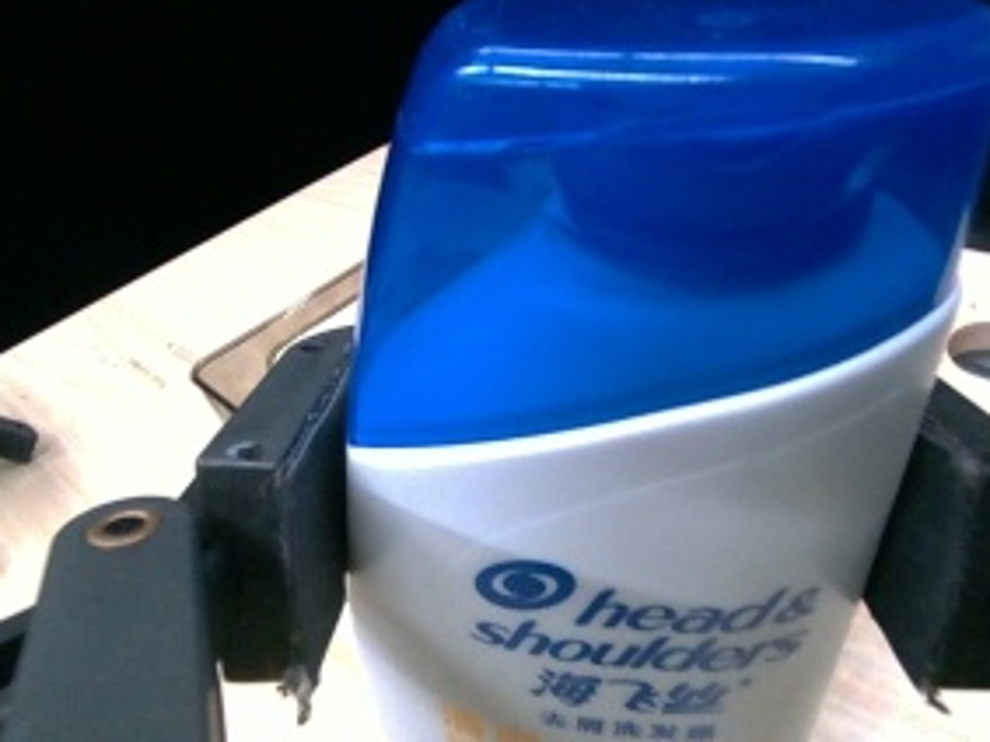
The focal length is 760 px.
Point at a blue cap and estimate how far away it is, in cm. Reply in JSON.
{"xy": [690, 141], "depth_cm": 5.3}
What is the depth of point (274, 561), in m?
0.07
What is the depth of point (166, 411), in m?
0.45
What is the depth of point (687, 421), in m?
0.06
